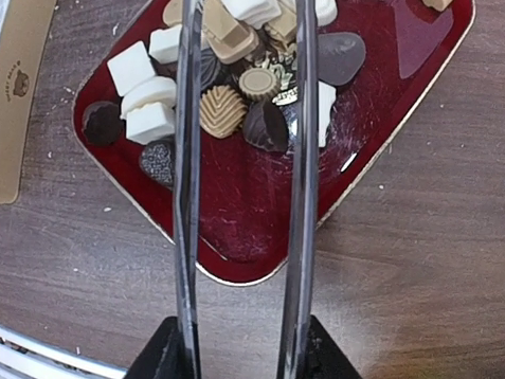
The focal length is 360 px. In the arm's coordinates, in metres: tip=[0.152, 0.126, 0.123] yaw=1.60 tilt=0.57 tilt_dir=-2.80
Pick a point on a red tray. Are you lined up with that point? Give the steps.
Red tray: pixel (412, 40)
Going straight down, the gripper lands at: (275, 260)
Gap right in the picture ≈ 0.089 m
Gap up in the picture ≈ 0.125 m
Picture right, in the arm's axes = (cos(yaw), sin(yaw)) = (cos(1.60), sin(1.60)) = (-0.029, 1.000)
Picture up, in the arm's axes = (-sin(yaw), cos(yaw)) = (-1.000, -0.029)
Move = gap right * picture right + gap up * picture up = 0.089 * (-0.029, 1.000) + 0.125 * (-1.000, -0.029) = (-0.128, 0.085) m
Goal = tip + move = (0.152, 0.126) + (-0.128, 0.085) = (0.024, 0.211) m
Length of the move = sqrt((-0.128)^2 + 0.085^2) = 0.154 m
Lined up (within 0.02 m)? 0.154 >= 0.02, so no
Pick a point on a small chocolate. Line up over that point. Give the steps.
Small chocolate: pixel (266, 131)
Going straight down, the gripper lands at: (275, 260)
Gap right in the picture ≈ -0.002 m
Gap up in the picture ≈ 0.069 m
Picture right, in the arm's axes = (cos(yaw), sin(yaw)) = (cos(1.60), sin(1.60)) = (-0.029, 1.000)
Picture up, in the arm's axes = (-sin(yaw), cos(yaw)) = (-1.000, -0.029)
Move = gap right * picture right + gap up * picture up = -0.002 * (-0.029, 1.000) + 0.069 * (-1.000, -0.029) = (-0.069, -0.004) m
Goal = tip + move = (0.152, 0.126) + (-0.069, -0.004) = (0.083, 0.122) m
Length of the move = sqrt((-0.069)^2 + (-0.004)^2) = 0.069 m
Lined up to begin with (within 0.02 m)? 0.069 >= 0.02, so no
